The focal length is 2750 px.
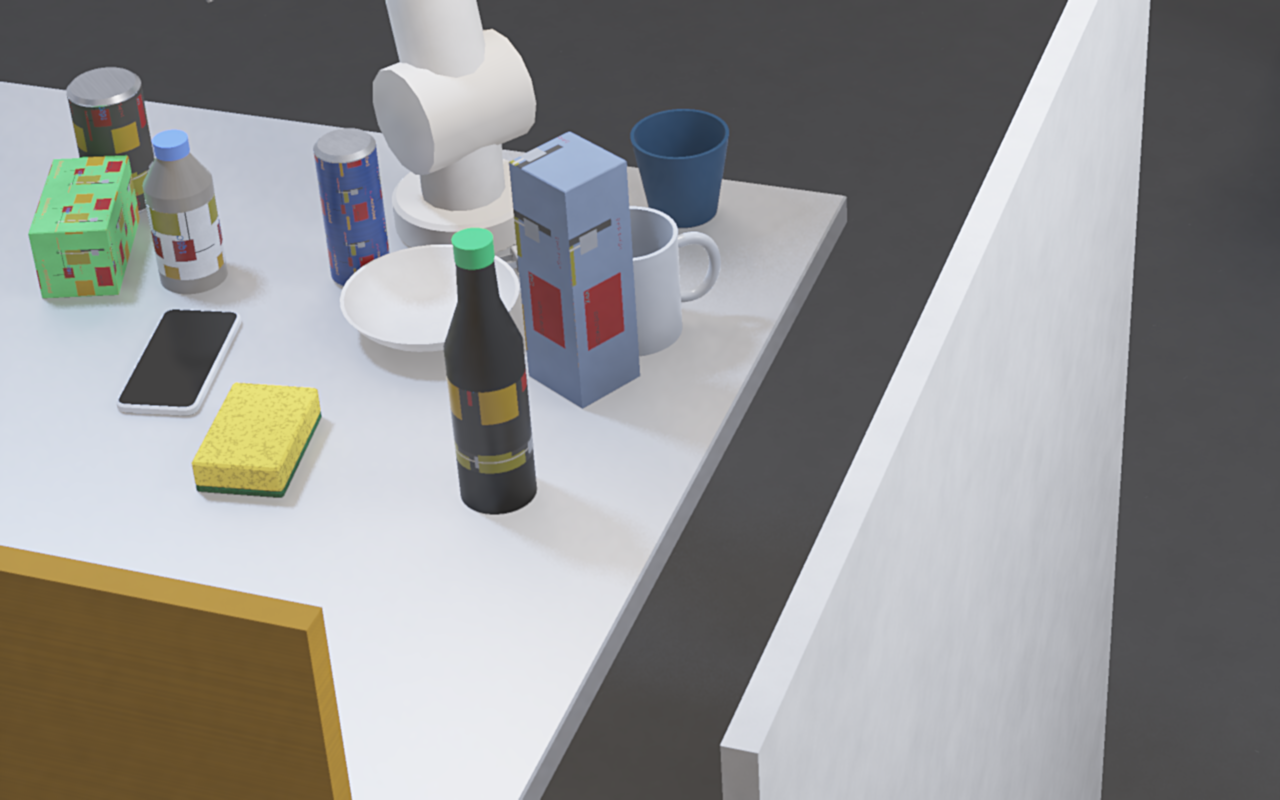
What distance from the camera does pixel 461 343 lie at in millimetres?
2018

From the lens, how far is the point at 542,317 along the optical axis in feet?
7.18

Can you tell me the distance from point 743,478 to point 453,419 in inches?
48.22

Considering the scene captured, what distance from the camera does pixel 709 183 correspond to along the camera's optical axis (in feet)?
7.85

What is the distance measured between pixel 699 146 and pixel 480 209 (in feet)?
0.67

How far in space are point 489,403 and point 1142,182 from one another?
75.42 inches

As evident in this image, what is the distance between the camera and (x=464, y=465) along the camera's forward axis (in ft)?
6.83

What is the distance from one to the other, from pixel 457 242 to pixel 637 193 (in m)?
0.51

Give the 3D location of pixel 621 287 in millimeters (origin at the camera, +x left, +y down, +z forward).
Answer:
(15, -89, 2176)

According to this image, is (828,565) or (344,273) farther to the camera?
(344,273)

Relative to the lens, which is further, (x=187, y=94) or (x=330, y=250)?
(x=187, y=94)

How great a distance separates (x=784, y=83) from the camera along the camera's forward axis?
13.219ft

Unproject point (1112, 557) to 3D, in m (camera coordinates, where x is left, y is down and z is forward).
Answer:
(-0.443, 0.148, 2.573)

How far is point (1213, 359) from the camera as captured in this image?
3.41 metres

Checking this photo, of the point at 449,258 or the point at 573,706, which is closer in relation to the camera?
the point at 573,706

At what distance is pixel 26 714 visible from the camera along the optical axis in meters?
1.56

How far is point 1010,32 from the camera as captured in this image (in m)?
4.12
